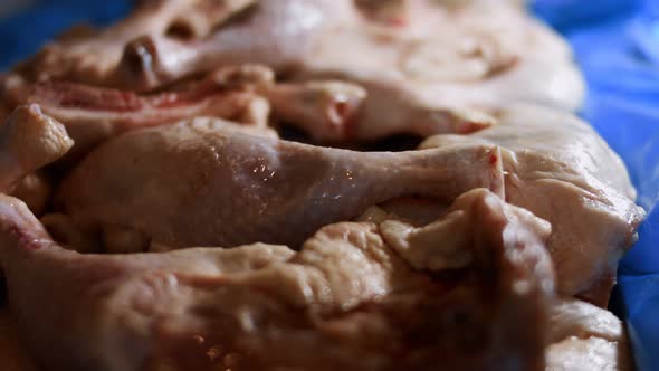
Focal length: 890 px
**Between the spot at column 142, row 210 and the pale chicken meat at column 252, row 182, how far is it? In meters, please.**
around 0.037 m

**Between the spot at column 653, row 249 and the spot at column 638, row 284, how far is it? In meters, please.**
around 0.013 m

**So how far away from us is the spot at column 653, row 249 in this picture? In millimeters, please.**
around 298 mm

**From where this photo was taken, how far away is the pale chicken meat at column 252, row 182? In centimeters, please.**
around 27.3 cm

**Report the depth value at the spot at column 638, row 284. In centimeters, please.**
around 29.4 cm

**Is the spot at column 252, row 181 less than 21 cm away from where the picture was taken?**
no

